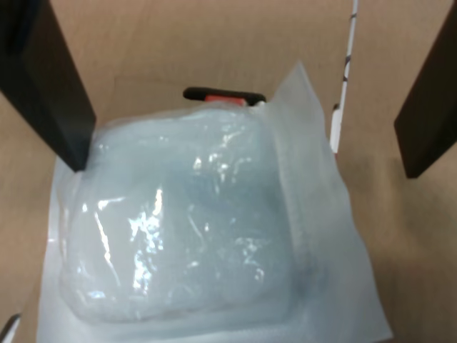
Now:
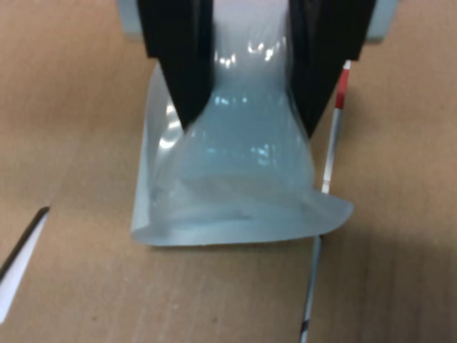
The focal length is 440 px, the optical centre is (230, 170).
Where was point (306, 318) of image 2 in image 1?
out of view
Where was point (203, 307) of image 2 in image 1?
out of view
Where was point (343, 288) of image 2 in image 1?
out of view
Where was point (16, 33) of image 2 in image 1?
out of view
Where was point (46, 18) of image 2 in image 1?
hidden
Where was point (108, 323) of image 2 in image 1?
out of view
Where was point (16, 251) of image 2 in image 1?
out of view
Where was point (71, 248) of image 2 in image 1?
out of view
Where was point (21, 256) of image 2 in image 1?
out of view
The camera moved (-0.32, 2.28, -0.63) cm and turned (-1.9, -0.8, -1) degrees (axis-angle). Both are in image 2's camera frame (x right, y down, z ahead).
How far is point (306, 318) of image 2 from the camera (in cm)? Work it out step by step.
Match in image 1: out of view, so can't triangulate
Depth by eye ≈ 10.7 cm
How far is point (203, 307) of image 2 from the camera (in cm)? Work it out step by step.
Match in image 1: out of view, so can't triangulate
Depth by eye ≈ 11.0 cm
